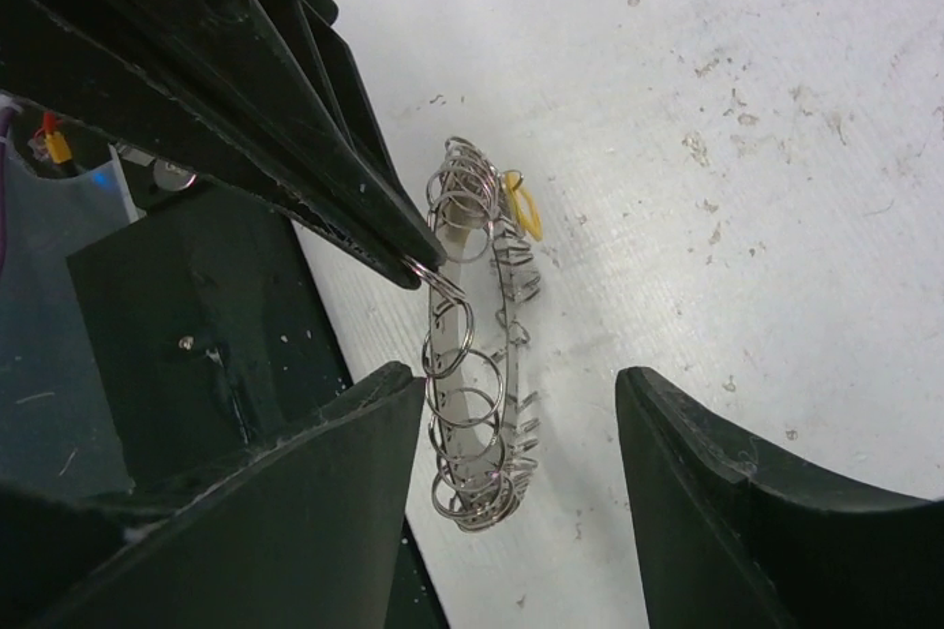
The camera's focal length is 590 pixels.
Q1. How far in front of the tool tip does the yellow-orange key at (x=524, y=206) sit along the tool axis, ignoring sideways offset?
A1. Approx. 6.7 inches.

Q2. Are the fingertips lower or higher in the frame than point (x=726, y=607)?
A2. Higher.

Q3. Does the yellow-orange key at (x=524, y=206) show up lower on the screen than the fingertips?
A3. No.

